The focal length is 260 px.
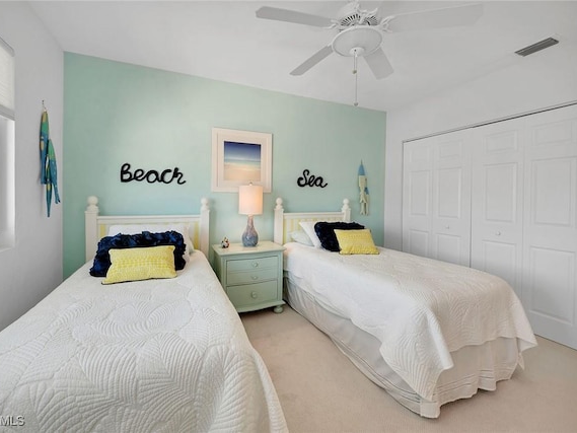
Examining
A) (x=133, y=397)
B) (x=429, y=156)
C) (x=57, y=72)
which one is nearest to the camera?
(x=133, y=397)

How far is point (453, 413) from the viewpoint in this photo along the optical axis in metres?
1.52

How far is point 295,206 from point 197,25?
2.02m

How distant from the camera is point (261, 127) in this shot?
3.02 metres

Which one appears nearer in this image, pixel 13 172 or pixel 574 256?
pixel 13 172

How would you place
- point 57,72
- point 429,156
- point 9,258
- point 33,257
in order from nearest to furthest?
1. point 9,258
2. point 33,257
3. point 57,72
4. point 429,156

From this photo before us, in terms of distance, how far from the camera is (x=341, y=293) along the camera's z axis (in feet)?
6.64

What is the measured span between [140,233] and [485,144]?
134 inches

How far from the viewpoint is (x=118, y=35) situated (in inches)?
79.8

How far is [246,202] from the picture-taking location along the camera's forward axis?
8.78 feet

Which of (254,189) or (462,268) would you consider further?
(254,189)

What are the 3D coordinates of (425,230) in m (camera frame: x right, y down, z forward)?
(1.72, 0.18, 3.37)

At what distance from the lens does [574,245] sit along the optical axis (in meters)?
2.23

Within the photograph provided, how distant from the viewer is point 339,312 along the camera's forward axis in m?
2.07

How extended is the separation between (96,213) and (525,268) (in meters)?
3.98

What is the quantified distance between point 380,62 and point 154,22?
167cm

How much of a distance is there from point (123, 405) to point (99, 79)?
2692 millimetres

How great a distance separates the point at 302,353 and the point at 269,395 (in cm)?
116

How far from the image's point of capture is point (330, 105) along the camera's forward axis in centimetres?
340

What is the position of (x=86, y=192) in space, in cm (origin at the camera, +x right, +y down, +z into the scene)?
(-186, -22, 232)

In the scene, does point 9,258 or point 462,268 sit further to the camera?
point 462,268

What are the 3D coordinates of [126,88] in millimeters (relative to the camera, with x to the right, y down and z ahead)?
(-1546, -1214, 2417)

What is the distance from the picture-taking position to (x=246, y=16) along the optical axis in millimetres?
1814
